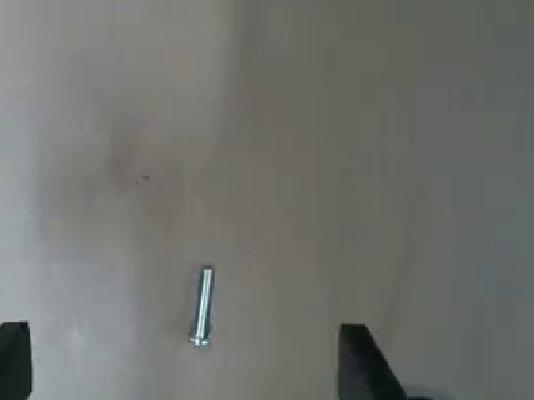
The gripper is lined up with the long silver screw near (200, 335) once it moves 0.1 cm to the right and 3.3 cm down.
The forward offset of the long silver screw near (200, 335) from the gripper's fingertips along the tool axis is 6.6 cm.
